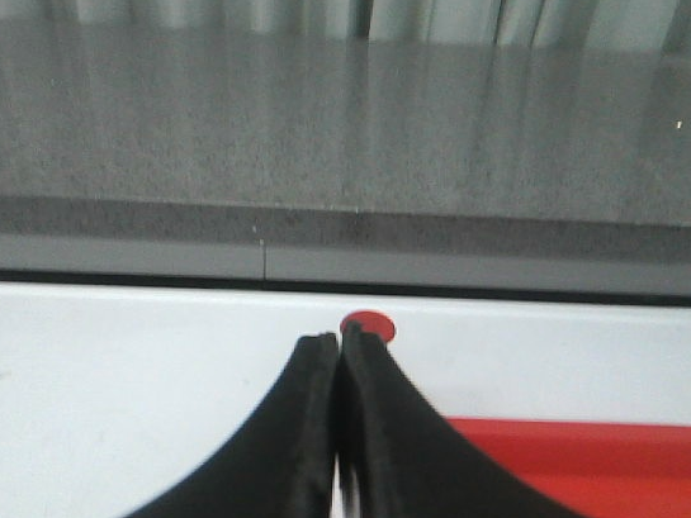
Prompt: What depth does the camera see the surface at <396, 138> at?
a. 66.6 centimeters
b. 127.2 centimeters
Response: a

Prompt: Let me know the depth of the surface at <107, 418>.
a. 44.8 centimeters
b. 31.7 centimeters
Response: a

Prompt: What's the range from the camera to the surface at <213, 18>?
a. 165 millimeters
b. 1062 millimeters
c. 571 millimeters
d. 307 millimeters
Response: b

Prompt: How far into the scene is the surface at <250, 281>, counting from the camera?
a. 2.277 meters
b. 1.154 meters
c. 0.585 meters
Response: c

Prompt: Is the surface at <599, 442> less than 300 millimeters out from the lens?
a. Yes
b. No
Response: b

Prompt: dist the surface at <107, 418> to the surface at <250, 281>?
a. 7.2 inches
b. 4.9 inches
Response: a

